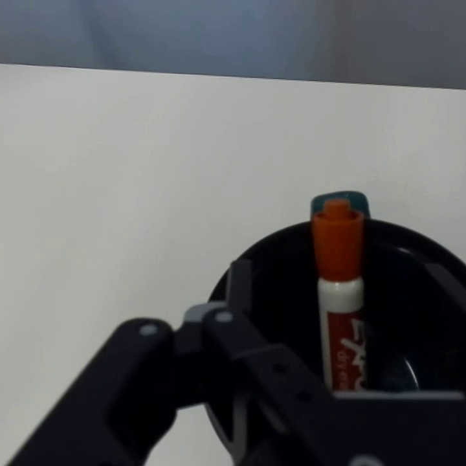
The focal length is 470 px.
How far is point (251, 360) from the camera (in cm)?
9.7
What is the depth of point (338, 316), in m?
0.17
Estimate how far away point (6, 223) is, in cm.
31.7
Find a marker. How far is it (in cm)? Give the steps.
Position in the image: (338, 221)
Endpoints: (318, 295), (363, 294)
Span in the image = √((363 − 318)² + (295 − 294)²) = 45 px
True span ≈ 1.6 cm
Distance from the camera = focal length × true span ÷ span in the image = 470 × 1.6 ÷ 45 = 16.7 cm
